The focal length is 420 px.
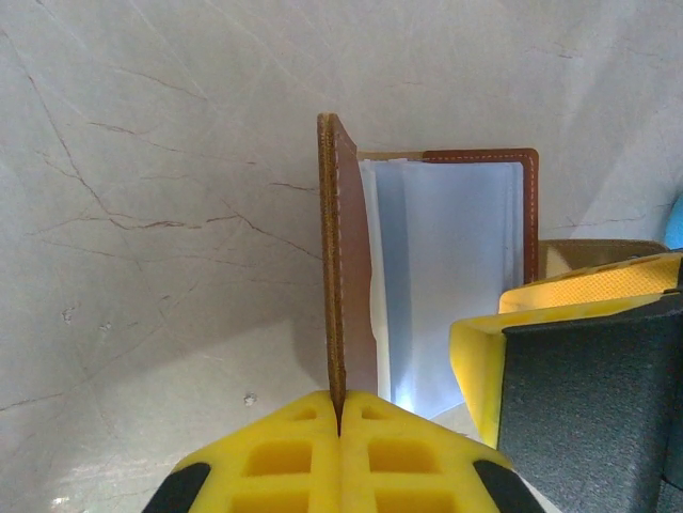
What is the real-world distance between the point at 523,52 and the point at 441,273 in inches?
4.22

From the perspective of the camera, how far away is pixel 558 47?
194 mm

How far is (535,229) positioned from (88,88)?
0.586 ft

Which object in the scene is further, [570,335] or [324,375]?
[324,375]

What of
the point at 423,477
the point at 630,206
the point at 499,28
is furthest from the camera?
the point at 630,206

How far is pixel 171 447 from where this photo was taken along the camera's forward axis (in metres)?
0.130

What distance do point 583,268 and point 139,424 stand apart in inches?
6.56

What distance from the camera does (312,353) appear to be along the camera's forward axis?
14.9 cm

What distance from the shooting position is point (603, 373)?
0.295 ft

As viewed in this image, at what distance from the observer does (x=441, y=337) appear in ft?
0.550

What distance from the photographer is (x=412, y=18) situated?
6.20 inches

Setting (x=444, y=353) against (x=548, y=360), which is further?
(x=444, y=353)

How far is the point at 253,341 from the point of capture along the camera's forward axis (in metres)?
0.139

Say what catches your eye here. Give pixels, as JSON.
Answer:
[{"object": "upright cover", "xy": [344, 268]}]

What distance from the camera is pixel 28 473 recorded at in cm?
11.4

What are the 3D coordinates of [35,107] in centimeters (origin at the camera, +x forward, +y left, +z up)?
(10.9, 7.9, 3.9)

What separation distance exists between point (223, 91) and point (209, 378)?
0.091 meters

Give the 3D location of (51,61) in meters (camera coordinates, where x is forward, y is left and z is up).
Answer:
(0.110, 0.075, 0.052)
